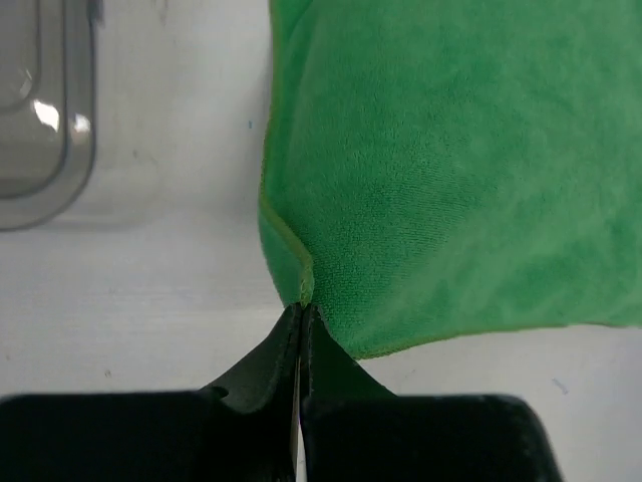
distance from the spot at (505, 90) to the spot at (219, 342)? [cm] 27.0
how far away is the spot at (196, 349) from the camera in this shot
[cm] 28.5
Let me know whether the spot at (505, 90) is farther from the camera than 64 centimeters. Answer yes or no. no
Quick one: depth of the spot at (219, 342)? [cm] 28.8
